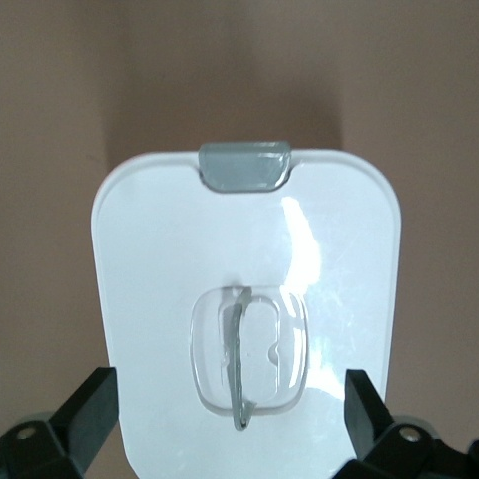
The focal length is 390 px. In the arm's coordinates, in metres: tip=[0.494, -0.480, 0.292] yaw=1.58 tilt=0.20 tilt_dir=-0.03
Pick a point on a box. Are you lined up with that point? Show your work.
Box: pixel (248, 300)
Spot straight below the gripper: (243, 272)
Error right in the picture ≈ 0.004 m
Error up in the picture ≈ -0.025 m
Picture right, in the arm's axes = (cos(yaw), sin(yaw)) = (cos(1.58), sin(1.58)) = (-0.009, 1.000)
Picture up, in the arm's axes = (-sin(yaw), cos(yaw)) = (-1.000, -0.009)
Move = error right × picture right + error up × picture up = 0.004 × (-0.009, 1.000) + (-0.025) × (-1.000, -0.009) = (0.025, 0.004) m
Goal = tip + move = (0.494, -0.480) + (0.025, 0.004) = (0.519, -0.476) m
Distance to move = √(0.025² + 0.004²) = 0.025 m
Lined up (within 0.02 m)? 0.025 ≥ 0.02, so no
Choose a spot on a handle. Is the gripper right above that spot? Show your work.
Handle: pixel (236, 354)
Spot straight below the gripper: (243, 272)
Error right in the picture ≈ -0.008 m
Error up in the picture ≈ -0.067 m
Picture right, in the arm's axes = (cos(yaw), sin(yaw)) = (cos(1.58), sin(1.58)) = (-0.009, 1.000)
Picture up, in the arm's axes = (-sin(yaw), cos(yaw)) = (-1.000, -0.009)
Move = error right × picture right + error up × picture up = -0.008 × (-0.009, 1.000) + (-0.067) × (-1.000, -0.009) = (0.067, -0.007) m
Goal = tip + move = (0.494, -0.480) + (0.067, -0.007) = (0.561, -0.487) m
Distance to move = √(0.067² + (-0.007)²) = 0.067 m
Lined up (within 0.02 m)? 0.067 ≥ 0.02, so no
